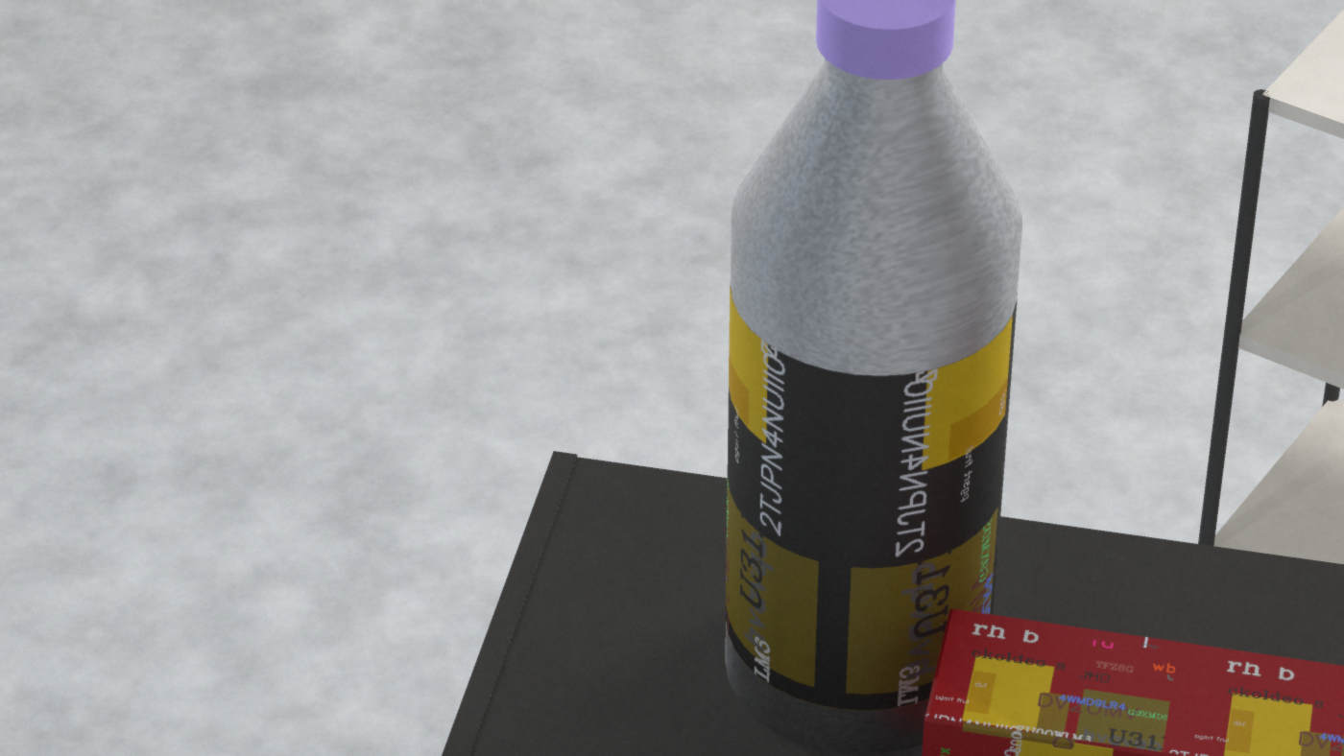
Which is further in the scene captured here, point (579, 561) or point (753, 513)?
point (579, 561)

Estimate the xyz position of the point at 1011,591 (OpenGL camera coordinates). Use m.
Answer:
(0.087, -0.055, -0.940)

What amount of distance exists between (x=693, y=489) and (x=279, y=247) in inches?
92.72

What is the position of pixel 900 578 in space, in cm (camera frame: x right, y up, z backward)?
(5.3, -4.7, -85.8)

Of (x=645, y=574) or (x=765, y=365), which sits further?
(x=645, y=574)

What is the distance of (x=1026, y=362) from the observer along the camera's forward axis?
3168 millimetres

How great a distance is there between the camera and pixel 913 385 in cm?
82.2

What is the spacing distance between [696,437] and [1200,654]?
7.344ft

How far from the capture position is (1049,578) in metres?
0.944

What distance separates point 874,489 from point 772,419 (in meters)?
0.028

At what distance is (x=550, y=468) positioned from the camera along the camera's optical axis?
0.976 meters

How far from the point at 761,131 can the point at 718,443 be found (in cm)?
45.2

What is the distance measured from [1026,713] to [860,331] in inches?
3.90

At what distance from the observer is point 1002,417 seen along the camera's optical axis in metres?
0.853

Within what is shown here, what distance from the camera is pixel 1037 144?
3.416 meters

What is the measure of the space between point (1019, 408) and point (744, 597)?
225.3cm

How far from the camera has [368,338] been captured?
3.193 meters

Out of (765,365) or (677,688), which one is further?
(677,688)

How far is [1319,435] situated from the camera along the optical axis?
2304 mm

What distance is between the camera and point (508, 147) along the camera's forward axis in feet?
11.194

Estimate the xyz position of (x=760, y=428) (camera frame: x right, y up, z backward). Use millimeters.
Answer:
(20, -12, -845)
